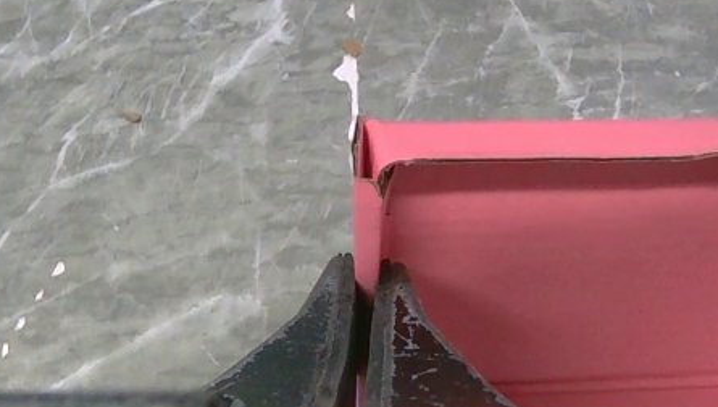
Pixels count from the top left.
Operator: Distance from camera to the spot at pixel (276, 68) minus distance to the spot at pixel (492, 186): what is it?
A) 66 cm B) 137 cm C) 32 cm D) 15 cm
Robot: D)
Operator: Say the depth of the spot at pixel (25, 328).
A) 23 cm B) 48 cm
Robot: A)
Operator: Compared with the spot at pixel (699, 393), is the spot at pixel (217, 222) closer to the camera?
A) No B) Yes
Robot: A)
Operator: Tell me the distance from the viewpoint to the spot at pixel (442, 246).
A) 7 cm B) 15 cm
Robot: B)
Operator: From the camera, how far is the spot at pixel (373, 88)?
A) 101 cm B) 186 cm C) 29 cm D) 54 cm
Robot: C)
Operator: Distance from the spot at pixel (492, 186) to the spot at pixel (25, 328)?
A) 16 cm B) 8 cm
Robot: A)
